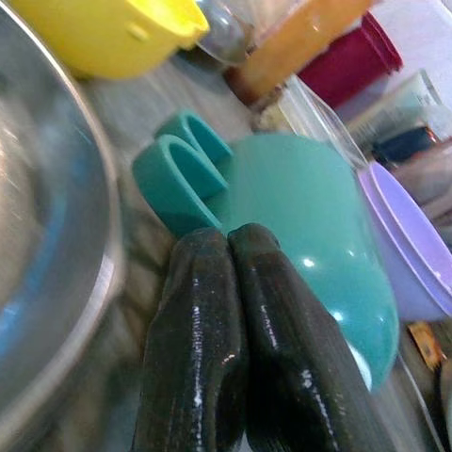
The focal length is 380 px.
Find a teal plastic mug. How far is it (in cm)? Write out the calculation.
Location: (288, 184)
Edges: (166, 124), (393, 298)
Apparent span = sqrt((393 - 166)^2 + (298 - 124)^2) = 286 px
Actual span ≈ 10.5 cm
Depth = focal length * actual span / apparent span = 380 * 10.5 / 286 = 14.0 cm
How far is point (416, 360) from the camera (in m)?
0.38
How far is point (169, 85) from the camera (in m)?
0.29
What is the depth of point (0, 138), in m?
0.14
